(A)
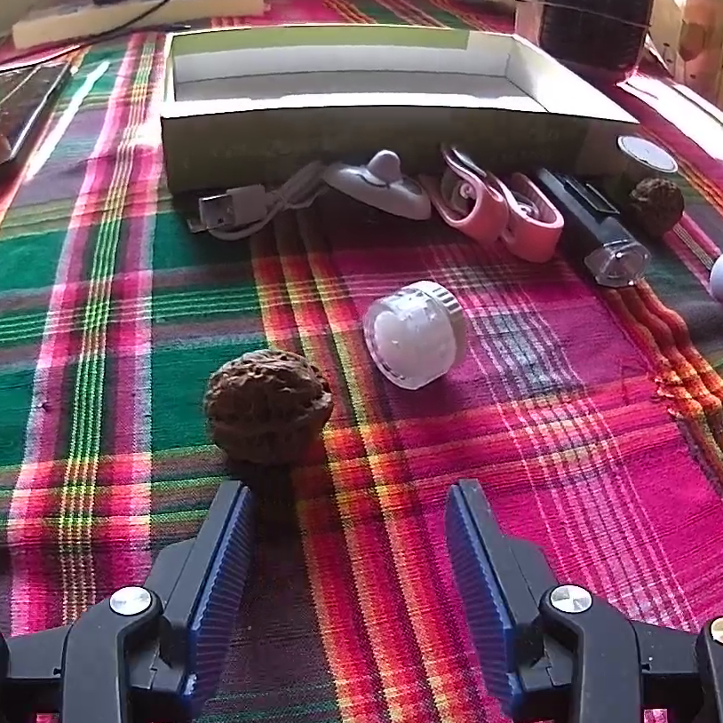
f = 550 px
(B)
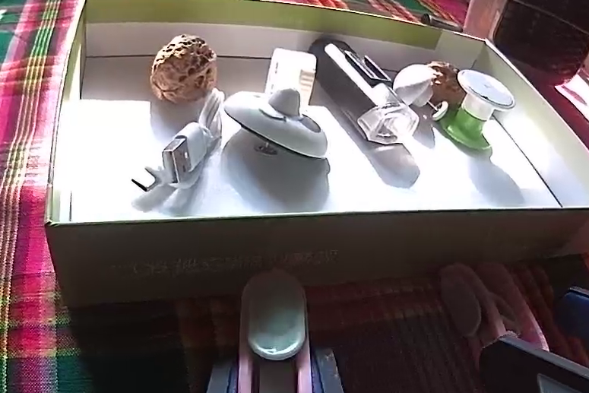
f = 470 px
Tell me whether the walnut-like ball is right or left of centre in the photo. Left
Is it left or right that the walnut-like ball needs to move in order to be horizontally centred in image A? Left
